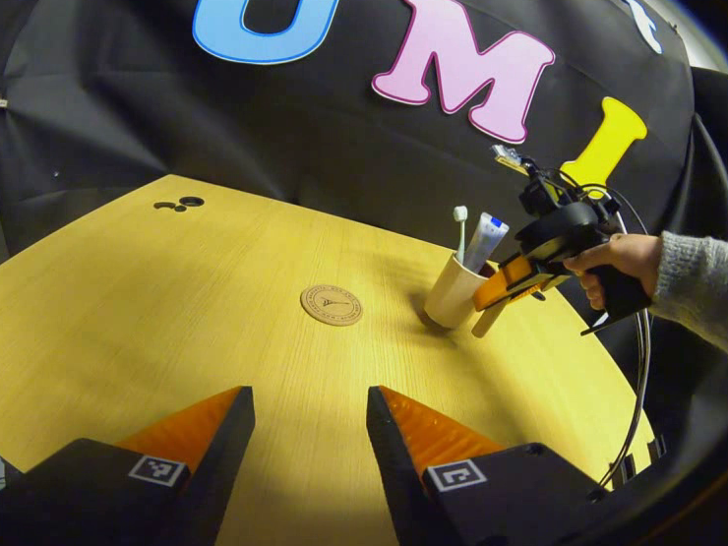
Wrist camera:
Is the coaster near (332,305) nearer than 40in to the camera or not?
yes
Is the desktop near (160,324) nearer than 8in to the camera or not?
no
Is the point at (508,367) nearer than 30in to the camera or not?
yes
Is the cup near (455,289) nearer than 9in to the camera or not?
no
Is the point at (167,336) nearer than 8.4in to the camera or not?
no
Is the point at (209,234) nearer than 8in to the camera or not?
no
